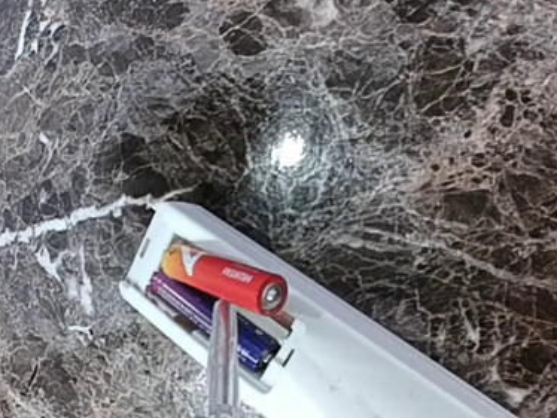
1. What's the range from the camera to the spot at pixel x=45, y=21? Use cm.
21.2 centimetres.
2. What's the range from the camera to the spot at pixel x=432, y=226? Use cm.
13.3 centimetres.
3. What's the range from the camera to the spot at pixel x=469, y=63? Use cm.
12.8 centimetres.
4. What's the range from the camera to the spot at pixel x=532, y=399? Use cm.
11.8 centimetres.
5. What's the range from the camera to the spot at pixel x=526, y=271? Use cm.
12.1 centimetres.
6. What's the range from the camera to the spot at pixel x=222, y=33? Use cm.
16.5 centimetres.
